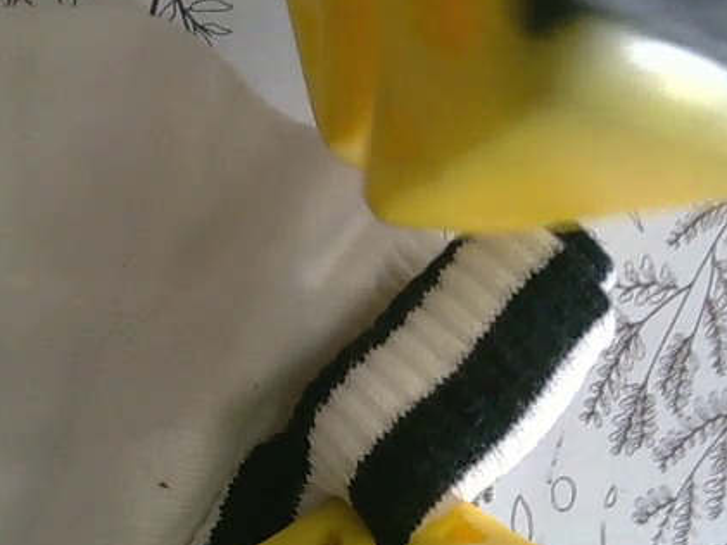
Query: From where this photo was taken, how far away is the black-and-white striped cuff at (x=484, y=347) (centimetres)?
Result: 8.1
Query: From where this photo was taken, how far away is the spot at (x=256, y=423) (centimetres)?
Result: 10.3
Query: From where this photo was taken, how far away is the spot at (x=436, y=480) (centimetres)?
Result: 7.8
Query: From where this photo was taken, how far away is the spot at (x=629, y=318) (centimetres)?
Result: 14.0
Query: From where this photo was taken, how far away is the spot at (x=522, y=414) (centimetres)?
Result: 8.0
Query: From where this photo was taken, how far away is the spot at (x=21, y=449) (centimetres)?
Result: 9.6
